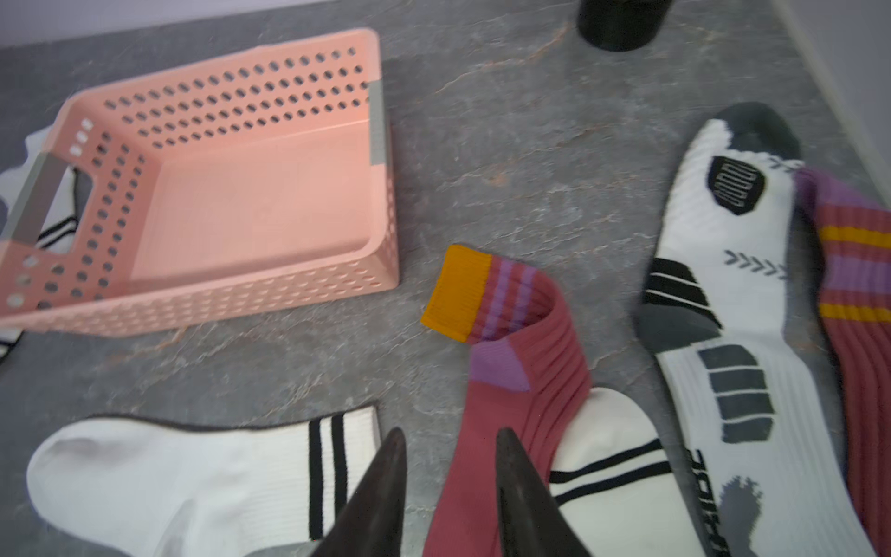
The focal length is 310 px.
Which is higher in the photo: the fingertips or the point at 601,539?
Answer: the fingertips
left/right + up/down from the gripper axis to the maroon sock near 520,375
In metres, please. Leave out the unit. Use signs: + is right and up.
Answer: (0.050, -0.072)
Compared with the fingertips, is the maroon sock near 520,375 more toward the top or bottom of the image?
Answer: top
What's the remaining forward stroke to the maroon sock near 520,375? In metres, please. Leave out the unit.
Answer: 0.104
